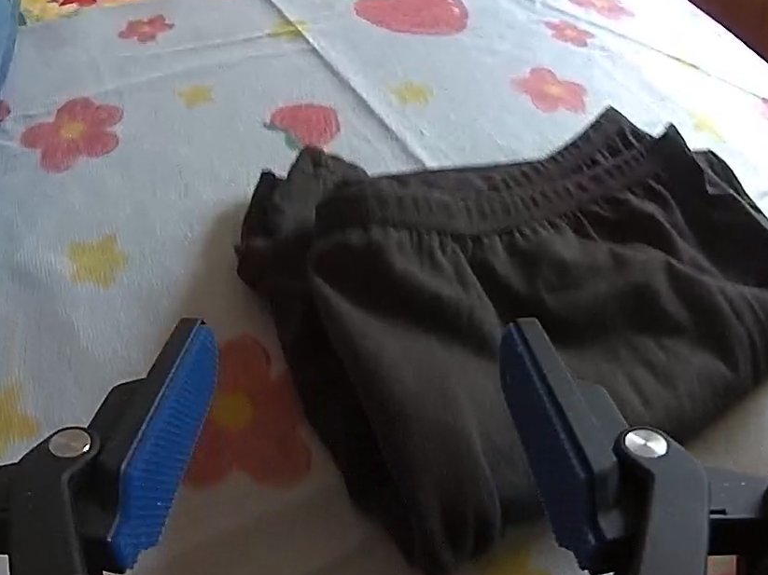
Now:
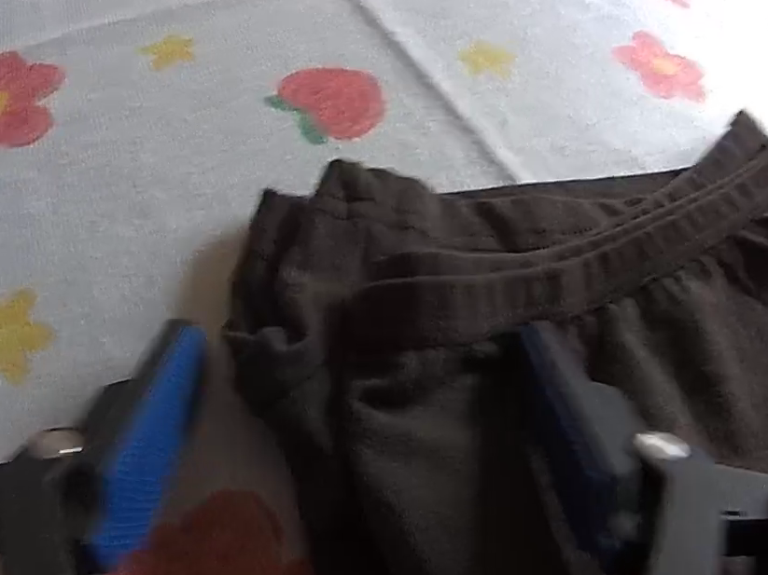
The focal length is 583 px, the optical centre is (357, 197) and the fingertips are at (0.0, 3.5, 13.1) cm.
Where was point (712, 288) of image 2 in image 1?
[563, 237]
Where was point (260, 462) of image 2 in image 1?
[255, 316]
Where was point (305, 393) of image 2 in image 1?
[282, 272]
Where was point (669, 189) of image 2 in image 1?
[536, 166]
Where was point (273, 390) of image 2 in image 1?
[263, 270]
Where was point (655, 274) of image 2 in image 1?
[518, 223]
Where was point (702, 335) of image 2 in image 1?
[555, 264]
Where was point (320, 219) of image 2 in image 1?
[296, 175]
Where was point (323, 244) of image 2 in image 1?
[297, 188]
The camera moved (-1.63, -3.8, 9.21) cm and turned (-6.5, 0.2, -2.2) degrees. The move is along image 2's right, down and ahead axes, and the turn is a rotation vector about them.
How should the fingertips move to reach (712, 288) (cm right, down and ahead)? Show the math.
Same point in image 1: (563, 237)
Lens distortion: too large to triangulate
Estimated depth ≈ 14.0 cm
Right of the camera ≈ 9.9 cm
Down from the camera ≈ 2.5 cm
From the fingertips = (right, down, depth) - fingertips = (9.9, 2.5, 14.0) - (0.0, 3.5, 13.1) = (9.9, -1.0, 0.9) cm
Between the fingers? no
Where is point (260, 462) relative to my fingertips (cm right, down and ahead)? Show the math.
Same point in image 1: (255, 316)
Lens distortion: too large to triangulate
Estimated depth ≈ 11.5 cm
Right of the camera ≈ -2.1 cm
Down from the camera ≈ 5.7 cm
From the fingertips = (right, down, depth) - fingertips = (-2.1, 5.7, 11.5) - (0.0, 3.5, 13.1) = (-2.1, 2.2, -1.6) cm
Between the fingers? maybe
